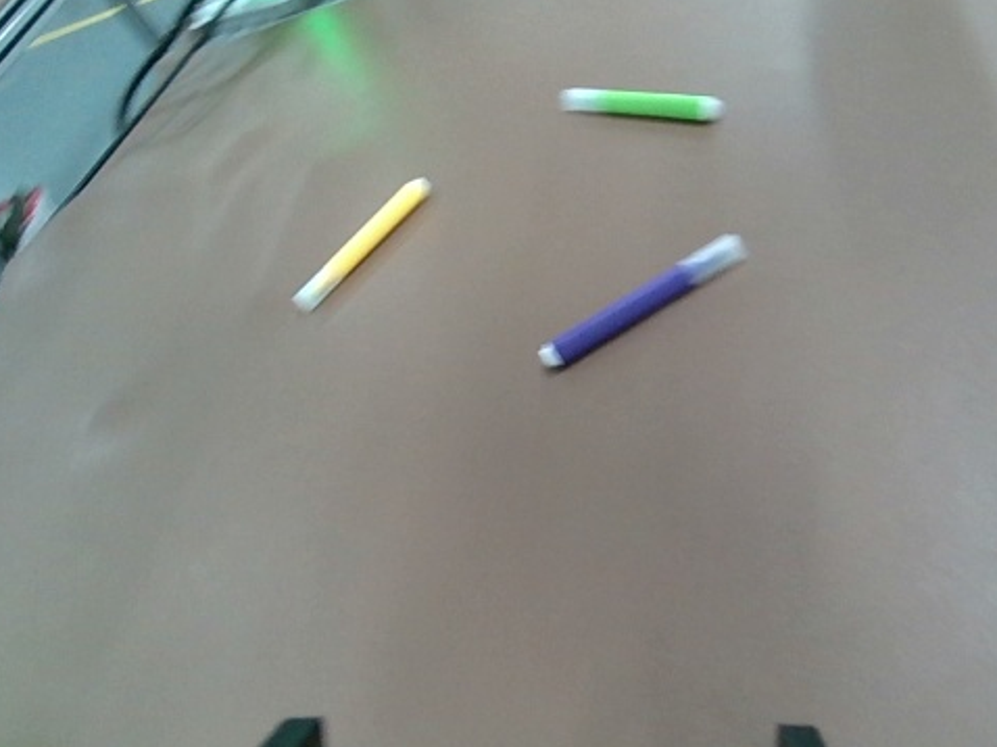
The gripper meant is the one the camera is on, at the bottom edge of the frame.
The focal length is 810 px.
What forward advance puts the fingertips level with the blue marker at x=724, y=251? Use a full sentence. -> Projected onto the approach axis, the distance from the fingertips to the blue marker at x=724, y=251 comes to 32.6 centimetres.
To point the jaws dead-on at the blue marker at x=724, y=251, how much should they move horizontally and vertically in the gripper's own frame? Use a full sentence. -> The in-plane displacement from the gripper axis to the blue marker at x=724, y=251 amounts to 8.0 centimetres to the right and 14.0 centimetres up.
